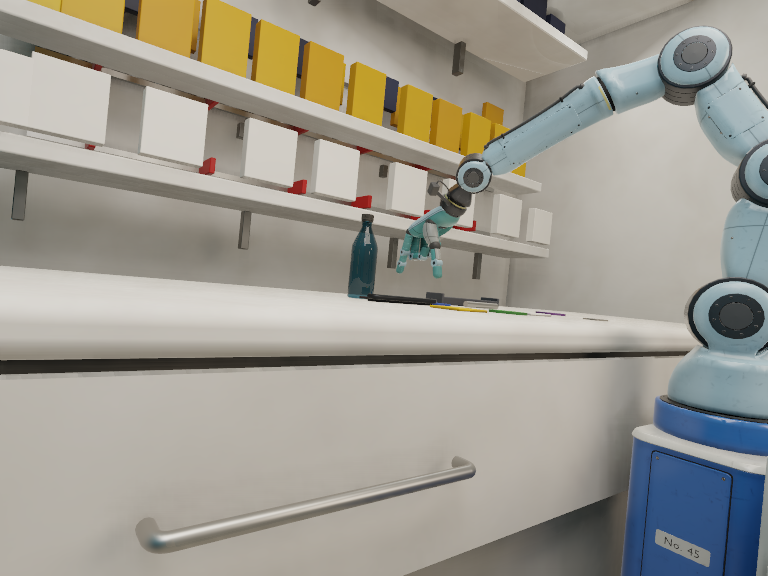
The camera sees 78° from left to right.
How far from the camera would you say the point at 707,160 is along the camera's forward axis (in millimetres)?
2623

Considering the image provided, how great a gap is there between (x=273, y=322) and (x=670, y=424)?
706mm

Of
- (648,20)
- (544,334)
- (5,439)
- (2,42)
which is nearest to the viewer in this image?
(5,439)

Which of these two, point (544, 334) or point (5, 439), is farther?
point (544, 334)

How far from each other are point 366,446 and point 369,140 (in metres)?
1.999

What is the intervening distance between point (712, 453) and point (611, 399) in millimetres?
181

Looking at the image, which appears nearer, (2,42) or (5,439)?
(5,439)

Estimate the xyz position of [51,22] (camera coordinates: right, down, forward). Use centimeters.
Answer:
(-104.3, -83.3, 148.6)

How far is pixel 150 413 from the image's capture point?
1.314 ft

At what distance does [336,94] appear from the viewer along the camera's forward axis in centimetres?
219.6

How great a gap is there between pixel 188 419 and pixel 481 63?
136.80 inches

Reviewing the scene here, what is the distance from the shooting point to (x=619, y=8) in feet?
9.435

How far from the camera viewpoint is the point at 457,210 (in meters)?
1.074

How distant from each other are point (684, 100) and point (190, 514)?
1022 millimetres

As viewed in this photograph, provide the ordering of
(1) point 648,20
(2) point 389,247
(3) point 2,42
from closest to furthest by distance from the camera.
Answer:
1. (3) point 2,42
2. (2) point 389,247
3. (1) point 648,20

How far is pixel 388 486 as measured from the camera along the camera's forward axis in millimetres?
493

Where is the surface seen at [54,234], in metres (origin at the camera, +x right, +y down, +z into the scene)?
(-1.319, -0.214, 1.897)

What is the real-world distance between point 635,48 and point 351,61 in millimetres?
1810

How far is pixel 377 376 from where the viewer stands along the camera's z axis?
1.788 feet

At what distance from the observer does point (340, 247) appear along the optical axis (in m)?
2.711

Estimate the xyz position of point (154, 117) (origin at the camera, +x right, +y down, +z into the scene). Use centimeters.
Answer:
(-75.8, -56.3, 156.5)

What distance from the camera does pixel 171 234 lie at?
7.092 ft

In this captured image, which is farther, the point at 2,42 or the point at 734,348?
the point at 2,42
